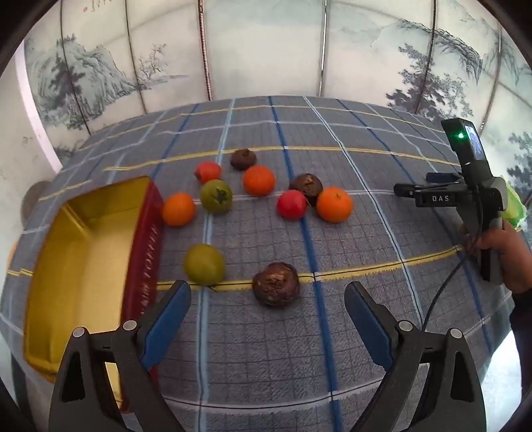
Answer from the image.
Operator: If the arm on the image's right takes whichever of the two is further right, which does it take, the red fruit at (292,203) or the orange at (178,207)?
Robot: The red fruit.
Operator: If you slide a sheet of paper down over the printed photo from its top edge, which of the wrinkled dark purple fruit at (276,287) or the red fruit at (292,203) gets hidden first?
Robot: The red fruit.
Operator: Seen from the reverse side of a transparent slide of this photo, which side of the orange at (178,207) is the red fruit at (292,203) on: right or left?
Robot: Left.
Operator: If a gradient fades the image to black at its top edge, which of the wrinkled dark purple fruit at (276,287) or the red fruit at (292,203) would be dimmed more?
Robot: The red fruit.
